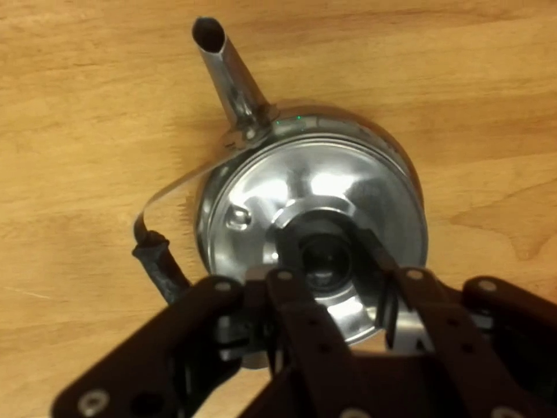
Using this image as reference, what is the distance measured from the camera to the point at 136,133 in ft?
0.79

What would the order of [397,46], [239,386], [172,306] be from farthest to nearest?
[239,386]
[397,46]
[172,306]

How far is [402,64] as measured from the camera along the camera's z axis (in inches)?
9.52

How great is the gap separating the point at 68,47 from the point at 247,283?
175 mm

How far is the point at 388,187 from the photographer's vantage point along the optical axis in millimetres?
174

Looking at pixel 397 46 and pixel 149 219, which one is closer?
pixel 397 46

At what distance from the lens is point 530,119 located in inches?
10.22

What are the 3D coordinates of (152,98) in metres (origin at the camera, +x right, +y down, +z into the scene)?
(-0.071, -0.062, 0.235)

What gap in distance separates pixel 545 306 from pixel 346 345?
61 mm

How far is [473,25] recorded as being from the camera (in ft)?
0.78

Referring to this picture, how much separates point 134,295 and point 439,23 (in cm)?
24.4

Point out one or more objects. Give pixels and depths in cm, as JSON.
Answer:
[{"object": "round silver lid", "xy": [383, 203], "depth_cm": 17.4}]

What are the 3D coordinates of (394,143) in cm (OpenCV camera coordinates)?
(4.9, -2.8, 18.6)

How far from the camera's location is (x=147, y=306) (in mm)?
279

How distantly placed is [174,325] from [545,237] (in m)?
0.27

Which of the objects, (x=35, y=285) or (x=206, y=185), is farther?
(x=35, y=285)

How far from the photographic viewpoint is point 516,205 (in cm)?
27.8

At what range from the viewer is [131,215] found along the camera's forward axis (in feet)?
0.84
